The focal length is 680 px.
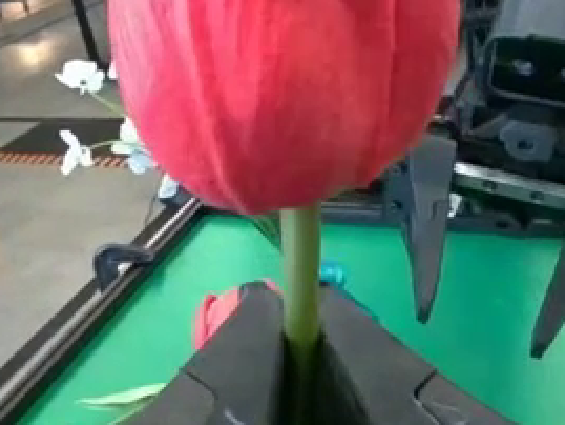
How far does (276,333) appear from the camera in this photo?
8.7 cm

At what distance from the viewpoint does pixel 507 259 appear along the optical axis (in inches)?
28.61

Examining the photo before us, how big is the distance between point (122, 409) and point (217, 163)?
577mm

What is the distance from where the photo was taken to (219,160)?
0.080 metres

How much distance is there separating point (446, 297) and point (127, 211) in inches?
92.62

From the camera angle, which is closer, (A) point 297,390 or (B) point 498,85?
(A) point 297,390

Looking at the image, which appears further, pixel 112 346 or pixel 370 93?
pixel 112 346

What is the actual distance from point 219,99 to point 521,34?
8.70 inches

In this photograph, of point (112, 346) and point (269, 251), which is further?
point (269, 251)

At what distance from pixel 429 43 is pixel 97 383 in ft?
2.079

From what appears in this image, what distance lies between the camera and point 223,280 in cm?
77.6

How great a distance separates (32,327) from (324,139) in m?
2.368

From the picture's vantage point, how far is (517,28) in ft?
0.878

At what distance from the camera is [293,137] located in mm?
78

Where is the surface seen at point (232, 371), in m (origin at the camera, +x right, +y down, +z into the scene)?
(-0.006, 0.017, 0.075)

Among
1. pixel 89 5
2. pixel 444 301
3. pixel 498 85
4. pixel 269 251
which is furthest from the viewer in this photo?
pixel 89 5

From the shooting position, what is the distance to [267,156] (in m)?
0.079

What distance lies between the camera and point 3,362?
2098 millimetres

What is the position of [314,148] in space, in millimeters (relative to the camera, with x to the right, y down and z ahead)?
(3, -7, 79)

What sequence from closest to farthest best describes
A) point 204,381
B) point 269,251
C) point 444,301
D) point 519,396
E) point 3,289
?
point 204,381 → point 519,396 → point 444,301 → point 269,251 → point 3,289

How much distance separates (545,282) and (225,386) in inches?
26.43

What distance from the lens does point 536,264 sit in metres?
0.712

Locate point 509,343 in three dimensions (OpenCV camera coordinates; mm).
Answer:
(199, 116, 623)
